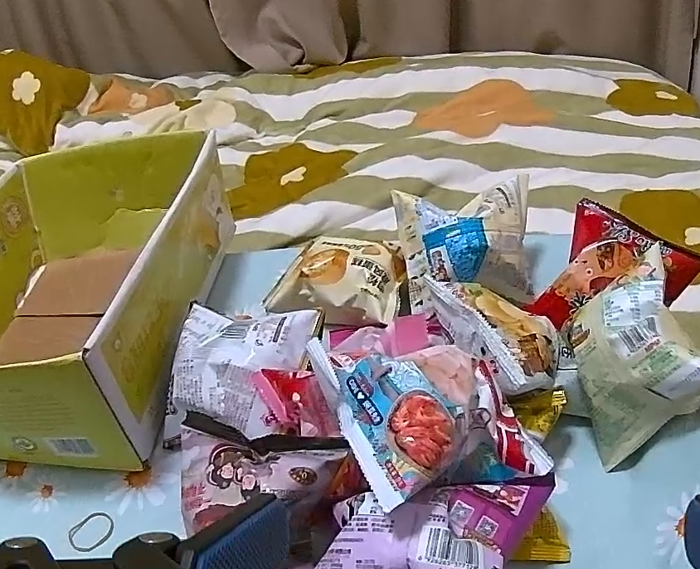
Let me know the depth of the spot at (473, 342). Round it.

around 40 cm

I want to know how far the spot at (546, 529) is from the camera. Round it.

around 35 cm

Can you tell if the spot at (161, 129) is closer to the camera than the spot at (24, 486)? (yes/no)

no

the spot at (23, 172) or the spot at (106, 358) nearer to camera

the spot at (106, 358)

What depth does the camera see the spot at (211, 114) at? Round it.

around 132 cm

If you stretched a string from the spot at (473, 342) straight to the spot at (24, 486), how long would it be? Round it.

around 38 cm

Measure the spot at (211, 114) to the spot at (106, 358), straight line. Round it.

around 103 cm

